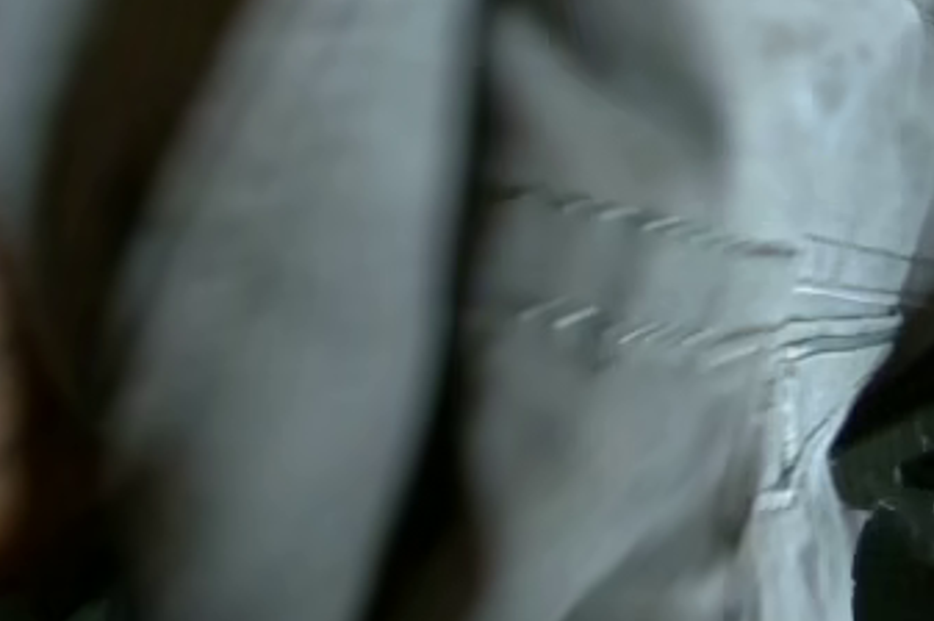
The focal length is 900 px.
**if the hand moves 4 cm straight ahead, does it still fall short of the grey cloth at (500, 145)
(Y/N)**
N

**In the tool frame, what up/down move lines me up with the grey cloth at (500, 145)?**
3.5 cm up

